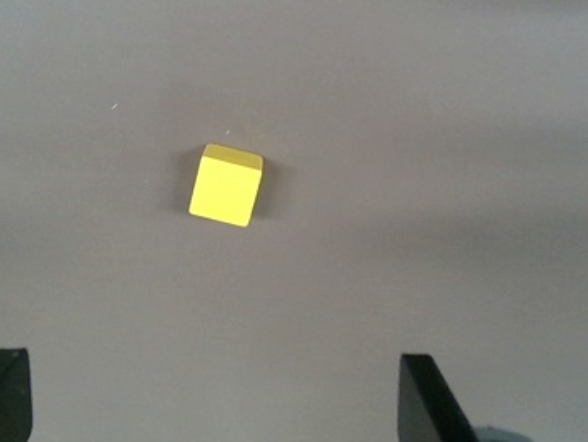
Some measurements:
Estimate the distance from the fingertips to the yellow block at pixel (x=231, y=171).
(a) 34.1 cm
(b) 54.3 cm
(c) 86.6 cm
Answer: a
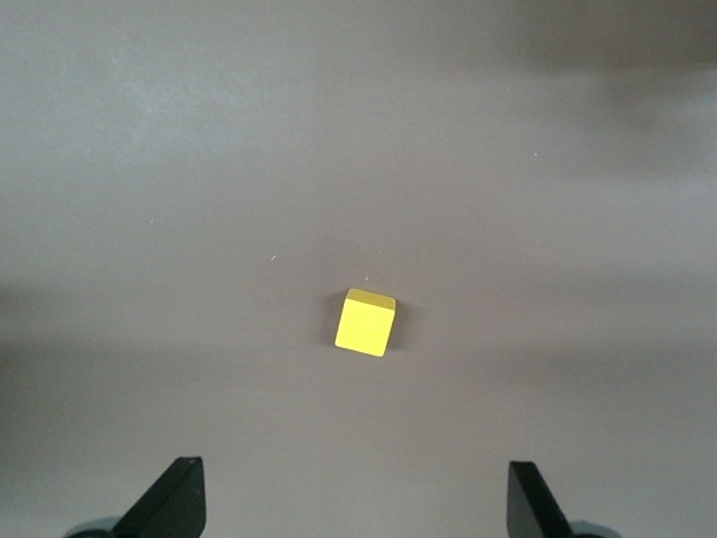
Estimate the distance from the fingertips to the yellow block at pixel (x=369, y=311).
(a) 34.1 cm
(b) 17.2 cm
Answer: a
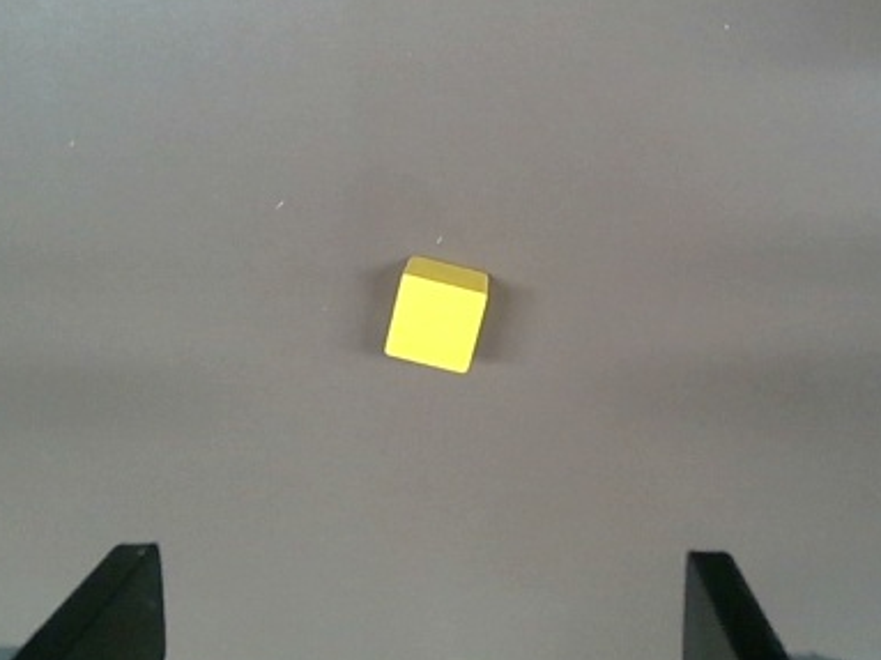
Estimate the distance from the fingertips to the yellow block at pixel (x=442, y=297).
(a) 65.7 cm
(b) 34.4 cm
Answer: b
